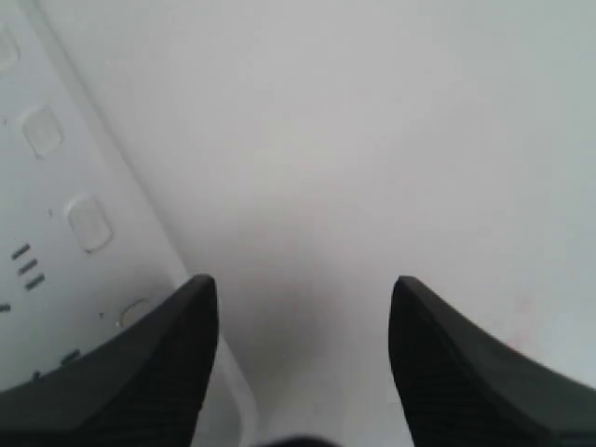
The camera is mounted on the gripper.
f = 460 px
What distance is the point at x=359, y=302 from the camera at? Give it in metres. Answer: roughly 0.18 metres
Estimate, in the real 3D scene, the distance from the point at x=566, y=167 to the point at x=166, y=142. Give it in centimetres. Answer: roughly 16 centimetres
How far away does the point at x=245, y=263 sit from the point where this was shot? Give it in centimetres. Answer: roughly 19 centimetres
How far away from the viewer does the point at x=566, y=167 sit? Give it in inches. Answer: roughly 7 inches
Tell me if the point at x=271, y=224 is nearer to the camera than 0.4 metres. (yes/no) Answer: yes
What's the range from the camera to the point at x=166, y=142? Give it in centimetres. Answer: roughly 20 centimetres
